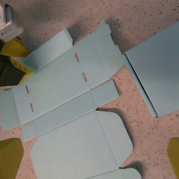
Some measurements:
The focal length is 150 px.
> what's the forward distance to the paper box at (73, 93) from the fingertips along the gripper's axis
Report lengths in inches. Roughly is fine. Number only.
7
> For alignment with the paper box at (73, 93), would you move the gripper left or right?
left
